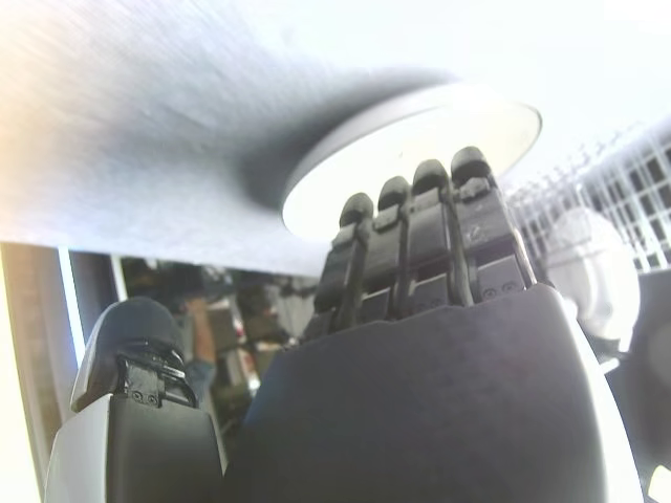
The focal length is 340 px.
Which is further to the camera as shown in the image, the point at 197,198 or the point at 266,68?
the point at 197,198

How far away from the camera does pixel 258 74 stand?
0.145 m

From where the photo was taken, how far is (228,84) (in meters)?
0.144

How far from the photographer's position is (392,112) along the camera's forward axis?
161mm

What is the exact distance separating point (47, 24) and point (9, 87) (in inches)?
1.23

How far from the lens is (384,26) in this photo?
143 millimetres

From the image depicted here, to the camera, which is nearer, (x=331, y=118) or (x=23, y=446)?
(x=331, y=118)

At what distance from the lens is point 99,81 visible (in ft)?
0.402

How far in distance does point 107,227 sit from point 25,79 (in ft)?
0.432

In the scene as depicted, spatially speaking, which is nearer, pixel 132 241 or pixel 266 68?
pixel 266 68

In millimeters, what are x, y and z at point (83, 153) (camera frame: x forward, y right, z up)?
(154, -124, 51)

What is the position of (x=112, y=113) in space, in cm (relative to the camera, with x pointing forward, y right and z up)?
(13.9, -10.0, 6.2)

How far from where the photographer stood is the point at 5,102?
0.116m

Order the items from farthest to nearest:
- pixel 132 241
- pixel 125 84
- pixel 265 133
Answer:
1. pixel 132 241
2. pixel 265 133
3. pixel 125 84

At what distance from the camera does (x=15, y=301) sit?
15.89 inches

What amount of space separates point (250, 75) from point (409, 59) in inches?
2.99

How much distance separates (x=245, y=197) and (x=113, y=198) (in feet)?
0.260

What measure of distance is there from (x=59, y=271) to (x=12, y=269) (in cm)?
5.8

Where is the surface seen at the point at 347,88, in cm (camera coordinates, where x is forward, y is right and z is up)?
(17.2, -0.6, 8.9)

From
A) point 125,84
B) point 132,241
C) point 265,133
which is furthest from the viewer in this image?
point 132,241

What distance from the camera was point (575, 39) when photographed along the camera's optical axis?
19.4 cm

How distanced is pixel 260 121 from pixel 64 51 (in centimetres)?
8.0

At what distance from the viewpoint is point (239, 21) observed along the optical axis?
0.119 metres
